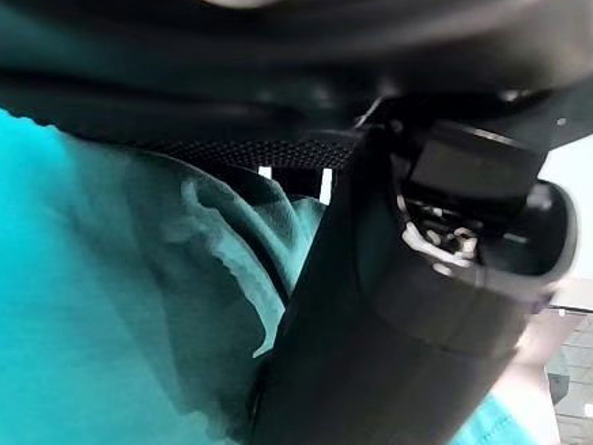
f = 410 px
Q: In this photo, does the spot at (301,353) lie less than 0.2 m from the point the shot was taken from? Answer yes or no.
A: yes
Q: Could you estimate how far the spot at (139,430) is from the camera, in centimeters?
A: 8.9
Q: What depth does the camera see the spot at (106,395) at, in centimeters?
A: 9.0
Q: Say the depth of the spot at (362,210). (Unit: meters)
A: 0.074
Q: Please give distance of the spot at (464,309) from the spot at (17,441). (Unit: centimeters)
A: 9.7
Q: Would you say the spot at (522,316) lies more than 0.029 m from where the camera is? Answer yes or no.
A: yes
